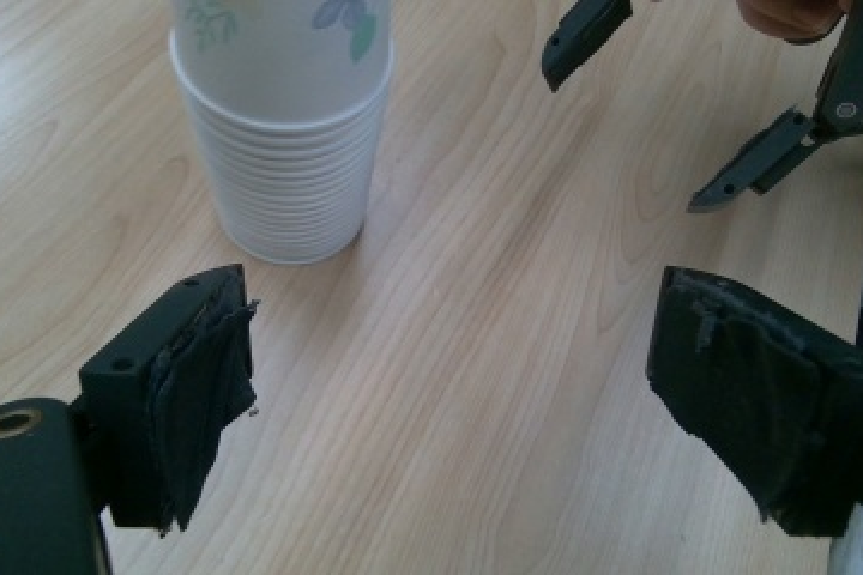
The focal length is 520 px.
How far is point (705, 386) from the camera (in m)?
0.083
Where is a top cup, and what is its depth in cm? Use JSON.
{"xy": [284, 58], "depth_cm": 13.9}
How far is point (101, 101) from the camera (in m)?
0.264
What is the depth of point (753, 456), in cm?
7.5
